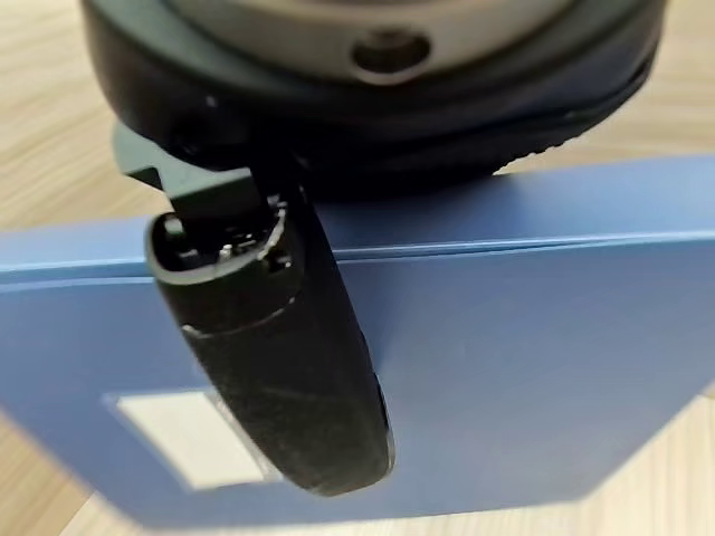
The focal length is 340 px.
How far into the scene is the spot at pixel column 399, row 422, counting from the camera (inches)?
5.0 inches
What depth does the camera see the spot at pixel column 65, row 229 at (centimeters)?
9.9 centimeters
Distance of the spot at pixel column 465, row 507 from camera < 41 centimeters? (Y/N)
Y
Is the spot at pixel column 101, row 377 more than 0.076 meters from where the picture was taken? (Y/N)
Y
